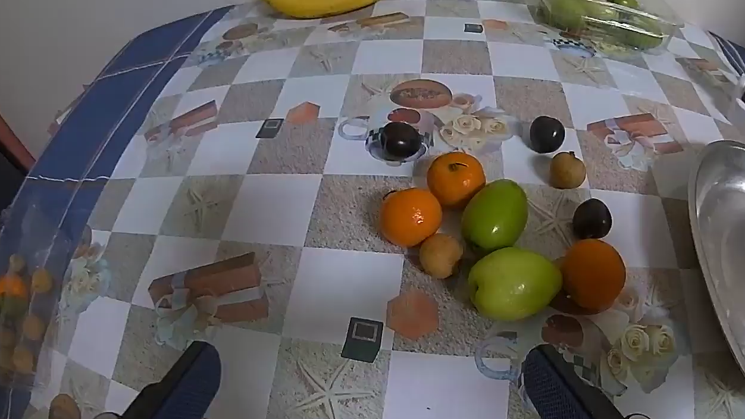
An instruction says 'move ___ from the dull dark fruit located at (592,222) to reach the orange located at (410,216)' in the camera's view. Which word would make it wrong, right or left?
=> right
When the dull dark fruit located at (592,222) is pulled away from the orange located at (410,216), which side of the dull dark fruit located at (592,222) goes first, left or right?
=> right
